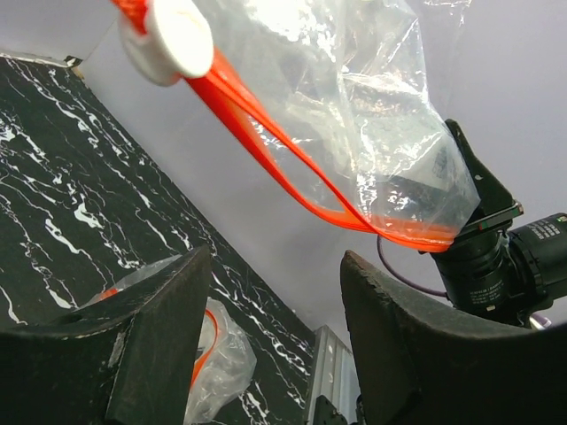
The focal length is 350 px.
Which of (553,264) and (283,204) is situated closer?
(553,264)

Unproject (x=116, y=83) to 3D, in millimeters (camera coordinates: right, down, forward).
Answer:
(-329, -268, 705)

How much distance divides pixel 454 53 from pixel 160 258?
56.1cm

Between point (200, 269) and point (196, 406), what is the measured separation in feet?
0.895

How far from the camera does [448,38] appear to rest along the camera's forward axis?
0.538 metres

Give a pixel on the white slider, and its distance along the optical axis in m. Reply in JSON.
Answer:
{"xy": [168, 35], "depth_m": 0.086}

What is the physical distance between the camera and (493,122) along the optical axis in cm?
57.1

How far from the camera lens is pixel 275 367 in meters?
0.536

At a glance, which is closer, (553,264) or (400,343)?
(400,343)

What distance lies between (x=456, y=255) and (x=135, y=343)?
11.28 inches

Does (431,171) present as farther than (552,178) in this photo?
No

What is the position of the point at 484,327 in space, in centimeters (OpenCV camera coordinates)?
(4.2, 2.3, 7.0)

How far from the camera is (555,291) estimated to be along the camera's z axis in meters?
0.308

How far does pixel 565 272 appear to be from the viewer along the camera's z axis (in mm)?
296

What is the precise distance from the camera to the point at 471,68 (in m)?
0.558

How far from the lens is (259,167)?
0.686 metres

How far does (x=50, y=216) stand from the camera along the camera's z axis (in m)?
0.400

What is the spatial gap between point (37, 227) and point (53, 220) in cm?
2.4
